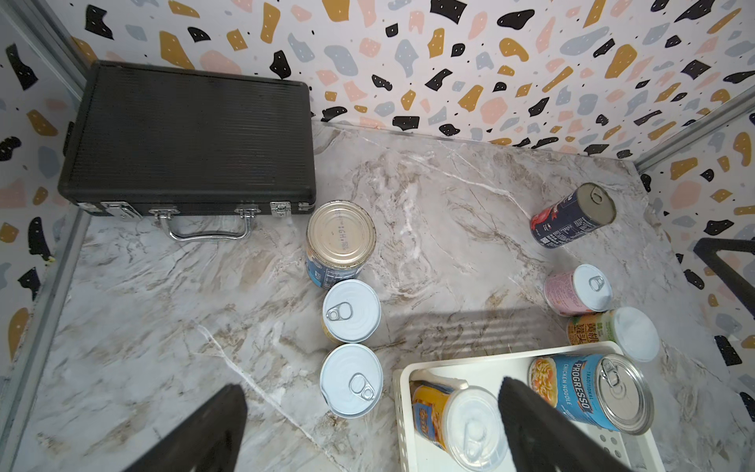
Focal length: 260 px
The blue-labelled can at pixel [596, 387] width?
In reality, the blue-labelled can at pixel [596, 387] is 8.5 centimetres wide.

Which sits further from the lens, the pink can at pixel [578, 292] or the blue-labelled can at pixel [596, 387]?
Given the blue-labelled can at pixel [596, 387] and the pink can at pixel [578, 292], the farther one from the lens is the pink can.

